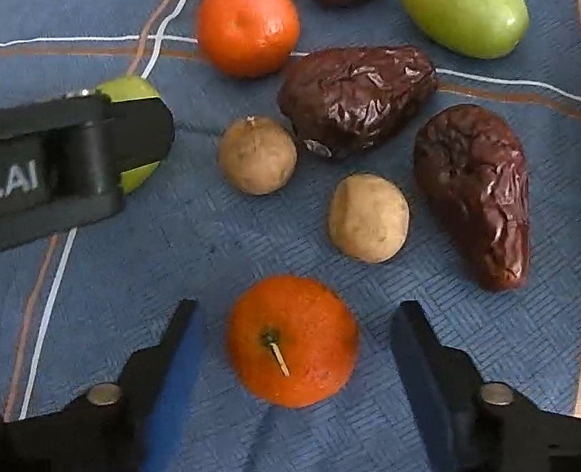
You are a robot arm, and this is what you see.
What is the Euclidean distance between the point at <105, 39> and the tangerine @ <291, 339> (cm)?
17.8
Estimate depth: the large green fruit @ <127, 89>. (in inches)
5.5
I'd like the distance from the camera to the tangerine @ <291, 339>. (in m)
0.107
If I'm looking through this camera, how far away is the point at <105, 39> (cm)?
19.3
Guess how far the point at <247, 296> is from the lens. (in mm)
118
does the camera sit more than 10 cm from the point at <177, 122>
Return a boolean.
true
